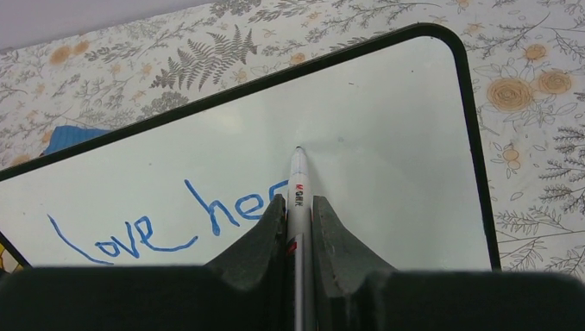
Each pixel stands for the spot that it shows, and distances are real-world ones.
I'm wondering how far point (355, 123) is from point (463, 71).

roughly 0.056 m

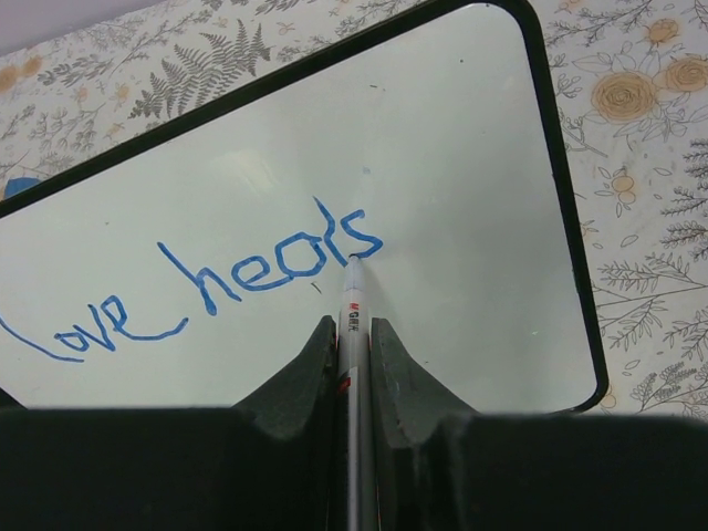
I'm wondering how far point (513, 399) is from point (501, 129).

roughly 0.141 m

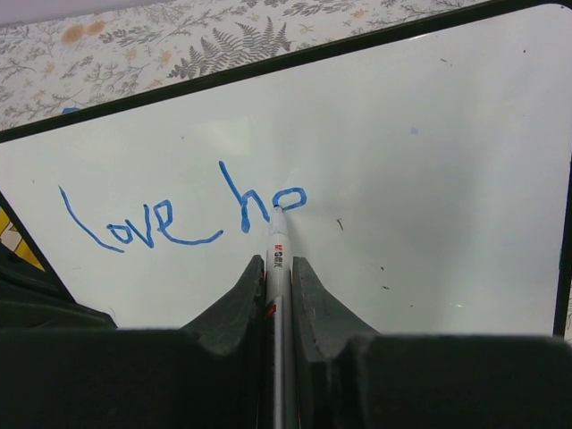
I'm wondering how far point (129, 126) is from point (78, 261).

roughly 0.103 m

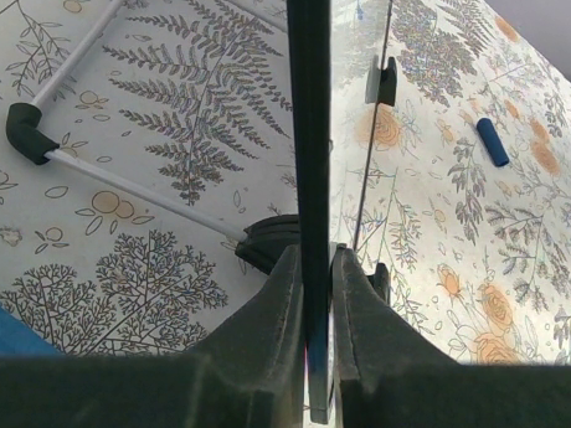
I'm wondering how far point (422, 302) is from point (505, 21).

roughly 0.488 m

